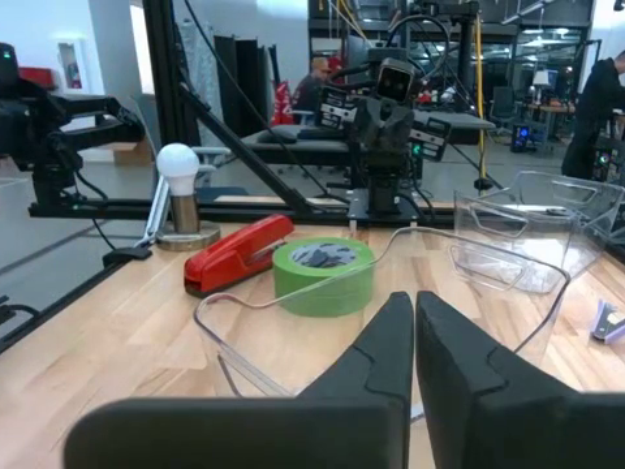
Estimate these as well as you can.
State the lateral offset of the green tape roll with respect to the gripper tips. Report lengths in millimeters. left 87 mm
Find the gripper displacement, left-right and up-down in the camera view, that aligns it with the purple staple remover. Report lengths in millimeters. right 230 mm, then down 190 mm
